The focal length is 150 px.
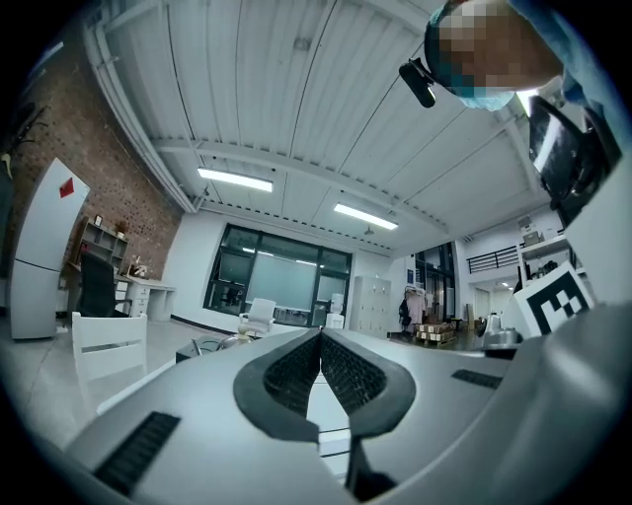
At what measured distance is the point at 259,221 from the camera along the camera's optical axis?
11.090 ft

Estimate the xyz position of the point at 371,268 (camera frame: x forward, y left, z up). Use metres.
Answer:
(4.062, -1.459, -0.378)

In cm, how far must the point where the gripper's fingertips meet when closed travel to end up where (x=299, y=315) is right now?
369.1

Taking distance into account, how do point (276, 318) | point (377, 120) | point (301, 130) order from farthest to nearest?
point (276, 318) > point (301, 130) > point (377, 120)

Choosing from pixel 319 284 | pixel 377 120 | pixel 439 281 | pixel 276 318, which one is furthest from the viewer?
pixel 439 281

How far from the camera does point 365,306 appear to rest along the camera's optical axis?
322.0 centimetres

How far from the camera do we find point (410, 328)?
11.856 ft

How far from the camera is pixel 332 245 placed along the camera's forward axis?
4028 millimetres

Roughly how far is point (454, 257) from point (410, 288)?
4439 millimetres

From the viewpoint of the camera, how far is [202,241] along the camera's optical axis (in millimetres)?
2970

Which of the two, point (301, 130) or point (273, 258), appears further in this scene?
point (273, 258)

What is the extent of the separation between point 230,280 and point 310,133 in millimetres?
3310

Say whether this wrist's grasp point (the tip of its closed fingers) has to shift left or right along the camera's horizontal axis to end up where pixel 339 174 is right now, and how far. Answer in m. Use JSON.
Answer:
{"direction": "right", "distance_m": 0.272}

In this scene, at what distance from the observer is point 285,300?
347.8 cm

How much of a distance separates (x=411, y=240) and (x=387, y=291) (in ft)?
4.711

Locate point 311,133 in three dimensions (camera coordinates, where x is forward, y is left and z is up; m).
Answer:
(1.451, 0.092, 1.404)

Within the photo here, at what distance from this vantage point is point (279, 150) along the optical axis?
1.720 m

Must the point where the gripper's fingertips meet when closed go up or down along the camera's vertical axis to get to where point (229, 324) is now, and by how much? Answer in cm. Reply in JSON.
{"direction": "down", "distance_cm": 145.0}

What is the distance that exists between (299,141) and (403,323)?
4717mm

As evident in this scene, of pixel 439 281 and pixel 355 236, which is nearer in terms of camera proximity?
pixel 355 236

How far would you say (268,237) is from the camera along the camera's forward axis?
3.730m

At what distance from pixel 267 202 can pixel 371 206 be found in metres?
2.113

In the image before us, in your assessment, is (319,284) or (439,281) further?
(439,281)

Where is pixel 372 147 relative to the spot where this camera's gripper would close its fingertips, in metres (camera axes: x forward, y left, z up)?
(1.379, -0.616, 1.323)

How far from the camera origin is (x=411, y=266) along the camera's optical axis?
452.8cm

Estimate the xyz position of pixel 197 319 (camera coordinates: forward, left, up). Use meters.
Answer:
(2.579, 2.618, -1.379)

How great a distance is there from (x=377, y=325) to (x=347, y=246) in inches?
84.40
